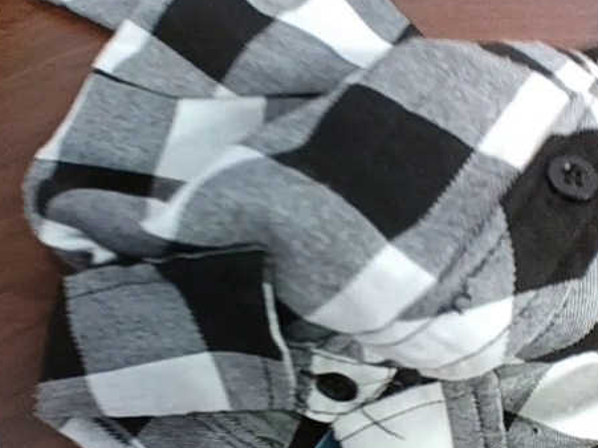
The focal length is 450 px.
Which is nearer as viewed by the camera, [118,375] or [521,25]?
[118,375]

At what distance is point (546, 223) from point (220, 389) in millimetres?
96

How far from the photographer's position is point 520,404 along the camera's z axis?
0.117 m

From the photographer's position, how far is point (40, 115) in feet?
0.517

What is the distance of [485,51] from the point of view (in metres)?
0.111

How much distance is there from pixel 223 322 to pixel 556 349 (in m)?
0.084

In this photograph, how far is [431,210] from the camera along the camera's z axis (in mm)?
92

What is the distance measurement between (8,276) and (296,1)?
0.150 metres

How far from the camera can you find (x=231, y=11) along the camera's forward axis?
0.157m

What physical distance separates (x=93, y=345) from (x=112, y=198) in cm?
4.3

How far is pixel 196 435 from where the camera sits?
126 millimetres

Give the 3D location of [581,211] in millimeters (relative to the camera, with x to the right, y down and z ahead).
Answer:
(64, -4, 88)

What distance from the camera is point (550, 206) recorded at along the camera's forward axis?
0.089 meters

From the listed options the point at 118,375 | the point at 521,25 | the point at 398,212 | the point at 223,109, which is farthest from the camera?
the point at 521,25

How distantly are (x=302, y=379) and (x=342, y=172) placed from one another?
0.063 metres

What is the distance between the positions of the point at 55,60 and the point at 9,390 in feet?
0.437

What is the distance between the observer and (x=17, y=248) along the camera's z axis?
142mm

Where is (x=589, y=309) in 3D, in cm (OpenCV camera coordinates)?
(6.7, 1.8, 8.6)

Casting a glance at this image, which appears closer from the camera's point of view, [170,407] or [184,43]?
[170,407]

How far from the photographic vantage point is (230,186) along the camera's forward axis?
0.095 m

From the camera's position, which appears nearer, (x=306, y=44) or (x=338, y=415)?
(x=338, y=415)

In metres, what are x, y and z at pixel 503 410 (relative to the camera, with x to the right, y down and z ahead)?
(0.062, 0.056, 0.117)

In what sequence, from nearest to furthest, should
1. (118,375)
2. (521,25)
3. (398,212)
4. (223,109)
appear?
(398,212), (118,375), (223,109), (521,25)
